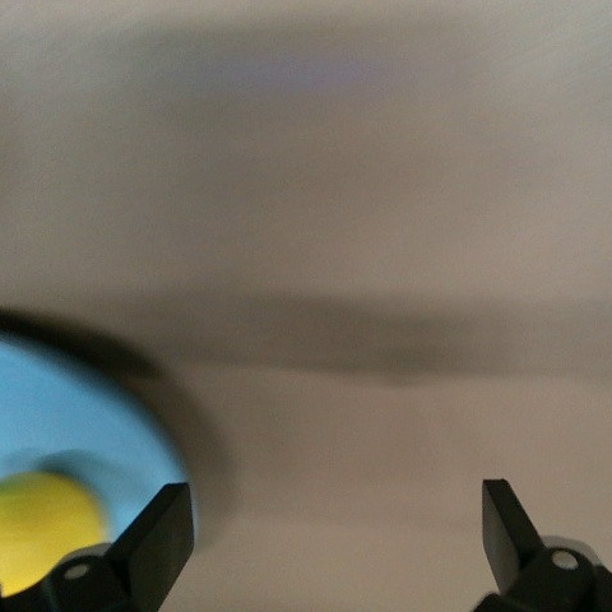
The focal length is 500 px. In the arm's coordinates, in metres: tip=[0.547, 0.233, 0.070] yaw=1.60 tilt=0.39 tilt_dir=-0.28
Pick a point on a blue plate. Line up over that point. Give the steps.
Blue plate: pixel (37, 397)
Spot straight below the gripper: (367, 357)
Gap right in the image ≈ -0.177 m
Gap up in the image ≈ -0.033 m
Image right, in the arm's axes = (cos(yaw), sin(yaw)) = (cos(1.60), sin(1.60)) = (-0.029, 1.000)
Image up, in the arm's axes = (-sin(yaw), cos(yaw)) = (-1.000, -0.029)
Move = gap right · image right + gap up · image up = -0.177 · (-0.029, 1.000) + (-0.033) · (-1.000, -0.029) = (0.038, -0.176) m
Target = tip + move = (0.547, 0.233) + (0.038, -0.176) = (0.585, 0.057) m
Distance to move = √(0.038² + (-0.176)²) = 0.180 m
Lined up before the move (within 0.02 m)? 0.180 ≥ 0.02, so no
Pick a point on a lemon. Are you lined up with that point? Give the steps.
Lemon: pixel (23, 527)
Spot straight below the gripper: (367, 357)
Gap right in the image ≈ -0.176 m
Gap up in the image ≈ -0.088 m
Image right, in the arm's axes = (cos(yaw), sin(yaw)) = (cos(1.60), sin(1.60)) = (-0.029, 1.000)
Image up, in the arm's axes = (-sin(yaw), cos(yaw)) = (-1.000, -0.029)
Move = gap right · image right + gap up · image up = -0.176 · (-0.029, 1.000) + (-0.088) · (-1.000, -0.029) = (0.093, -0.173) m
Target = tip + move = (0.547, 0.233) + (0.093, -0.173) = (0.640, 0.060) m
Distance to move = √(0.093² + (-0.173)²) = 0.196 m
Lined up (within 0.02 m)? 0.196 ≥ 0.02, so no
